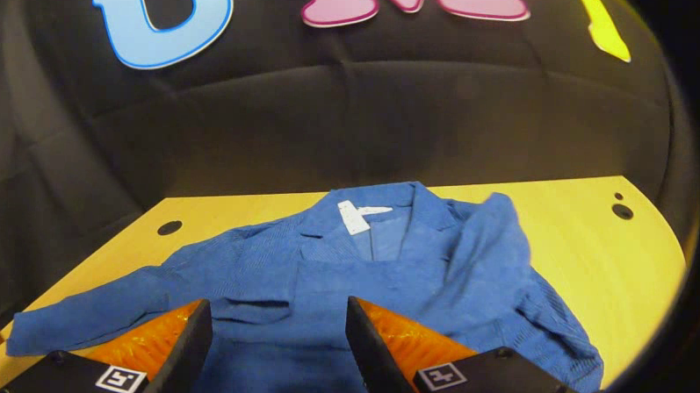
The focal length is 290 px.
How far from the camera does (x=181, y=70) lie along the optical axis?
0.396 meters

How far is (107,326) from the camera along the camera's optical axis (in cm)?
19.8

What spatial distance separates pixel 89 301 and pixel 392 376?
15.33 inches

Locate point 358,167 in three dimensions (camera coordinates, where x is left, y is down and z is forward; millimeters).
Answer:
(-17, -58, 510)

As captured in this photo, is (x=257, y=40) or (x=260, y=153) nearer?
(x=257, y=40)

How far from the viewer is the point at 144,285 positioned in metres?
0.270

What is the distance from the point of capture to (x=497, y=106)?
407 mm

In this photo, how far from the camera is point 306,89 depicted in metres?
0.424

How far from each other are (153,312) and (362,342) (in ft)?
0.837

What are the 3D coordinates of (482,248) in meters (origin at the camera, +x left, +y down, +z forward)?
(-0.148, 0.062, 0.279)

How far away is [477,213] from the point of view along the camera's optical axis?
0.322 metres

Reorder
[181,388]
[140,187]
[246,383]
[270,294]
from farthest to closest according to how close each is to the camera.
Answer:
[140,187] > [270,294] > [246,383] > [181,388]

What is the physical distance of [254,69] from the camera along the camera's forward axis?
1.325 ft

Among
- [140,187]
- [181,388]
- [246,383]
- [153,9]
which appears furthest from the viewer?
[140,187]

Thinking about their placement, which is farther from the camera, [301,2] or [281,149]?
[281,149]

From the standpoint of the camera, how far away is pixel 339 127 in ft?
1.520

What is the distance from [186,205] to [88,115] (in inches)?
13.92

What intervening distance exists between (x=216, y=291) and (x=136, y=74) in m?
0.489

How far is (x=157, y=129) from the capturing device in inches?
18.30

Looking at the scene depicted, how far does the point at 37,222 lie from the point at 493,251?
1.027 metres

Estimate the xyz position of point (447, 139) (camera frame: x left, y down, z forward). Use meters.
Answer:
(-0.172, -0.108, 0.456)

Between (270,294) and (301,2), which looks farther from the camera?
(301,2)

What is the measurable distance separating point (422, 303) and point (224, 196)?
488 millimetres
